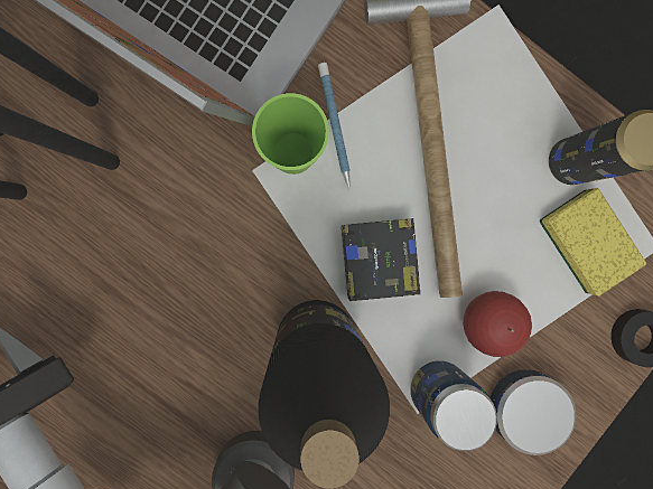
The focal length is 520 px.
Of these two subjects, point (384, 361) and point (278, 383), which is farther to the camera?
point (384, 361)

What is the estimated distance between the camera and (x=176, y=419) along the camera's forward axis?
1.877 ft

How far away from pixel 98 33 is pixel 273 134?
21.8 centimetres

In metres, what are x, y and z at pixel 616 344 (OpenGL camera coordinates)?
(0.322, -0.111, -0.582)

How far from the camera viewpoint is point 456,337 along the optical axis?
0.582 metres

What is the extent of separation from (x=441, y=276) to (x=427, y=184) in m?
0.102

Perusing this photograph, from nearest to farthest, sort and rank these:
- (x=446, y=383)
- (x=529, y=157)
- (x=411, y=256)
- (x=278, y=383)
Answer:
(x=278, y=383)
(x=446, y=383)
(x=411, y=256)
(x=529, y=157)

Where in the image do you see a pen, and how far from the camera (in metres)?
(335, 122), 0.563 metres

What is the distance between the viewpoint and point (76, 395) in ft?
1.861

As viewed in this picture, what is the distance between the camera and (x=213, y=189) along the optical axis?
0.570 m

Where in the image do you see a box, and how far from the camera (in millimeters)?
(381, 260), 546 millimeters

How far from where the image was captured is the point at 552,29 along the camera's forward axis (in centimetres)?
131.2

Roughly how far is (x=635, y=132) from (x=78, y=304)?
0.575 meters

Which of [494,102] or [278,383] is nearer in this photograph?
[278,383]

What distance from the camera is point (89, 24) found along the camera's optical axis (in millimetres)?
343

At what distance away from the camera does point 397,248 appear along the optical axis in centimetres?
54.6

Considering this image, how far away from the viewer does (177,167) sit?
568 mm

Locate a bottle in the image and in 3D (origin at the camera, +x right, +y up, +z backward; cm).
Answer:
[323,395], at (-0.2, -8.8, -30.3)

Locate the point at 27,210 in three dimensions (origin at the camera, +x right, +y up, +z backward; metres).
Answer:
(-0.328, 0.037, -0.562)

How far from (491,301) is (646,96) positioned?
110.9cm
